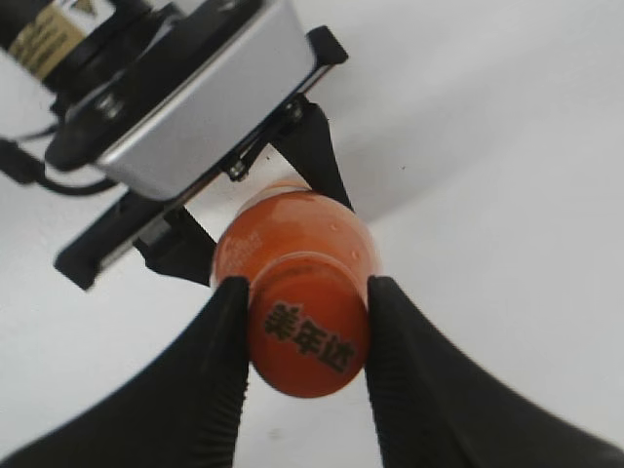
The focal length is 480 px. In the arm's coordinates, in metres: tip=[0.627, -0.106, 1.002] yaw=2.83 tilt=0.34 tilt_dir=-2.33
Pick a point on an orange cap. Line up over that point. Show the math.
Orange cap: pixel (307, 337)
Where the gripper would land: (309, 316)
Error right in the picture ~ -0.003 m
Error up in the picture ~ 0.000 m
Picture right, in the arm's axes = (cos(yaw), sin(yaw)) = (cos(2.83), sin(2.83)) = (-0.952, 0.307)
Picture up, in the arm's axes = (-sin(yaw), cos(yaw)) = (-0.307, -0.952)
Move = error right * picture right + error up * picture up = -0.003 * (-0.952, 0.307) + 0.000 * (-0.307, -0.952) = (0.003, -0.001) m
Target = tip + move = (0.627, -0.106) + (0.003, -0.001) = (0.630, -0.107) m
Distance to move = sqrt(0.003**2 + (-0.001)**2) = 0.003 m
Lined up before the move (within 0.02 m)? 0.003 < 0.02, so yes
